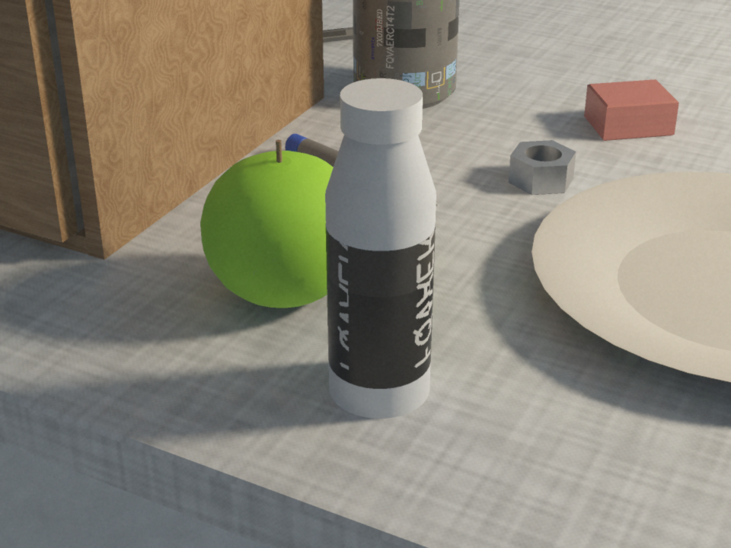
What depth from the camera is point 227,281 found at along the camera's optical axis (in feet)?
1.754

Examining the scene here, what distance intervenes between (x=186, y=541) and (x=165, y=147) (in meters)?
0.847

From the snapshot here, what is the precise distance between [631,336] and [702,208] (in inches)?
5.37

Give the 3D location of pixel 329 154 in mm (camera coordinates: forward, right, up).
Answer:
(668, -20, 66)

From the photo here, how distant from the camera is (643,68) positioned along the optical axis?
80.9cm

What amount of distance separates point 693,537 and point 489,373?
0.387ft

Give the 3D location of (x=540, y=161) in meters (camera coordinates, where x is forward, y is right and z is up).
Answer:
(0.649, 0.095, 0.061)

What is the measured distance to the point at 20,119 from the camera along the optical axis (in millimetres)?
558

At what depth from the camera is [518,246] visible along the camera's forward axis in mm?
605

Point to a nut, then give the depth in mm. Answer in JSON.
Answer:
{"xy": [541, 167], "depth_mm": 644}

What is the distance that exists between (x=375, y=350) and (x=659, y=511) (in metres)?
0.122

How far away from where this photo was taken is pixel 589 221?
0.601m

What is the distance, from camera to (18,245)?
23.86 inches

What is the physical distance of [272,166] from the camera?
52.9 cm

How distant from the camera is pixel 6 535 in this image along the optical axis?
1.381 m

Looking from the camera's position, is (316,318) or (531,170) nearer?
(316,318)

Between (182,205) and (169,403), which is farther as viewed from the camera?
(182,205)

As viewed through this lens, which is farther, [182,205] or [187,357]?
[182,205]
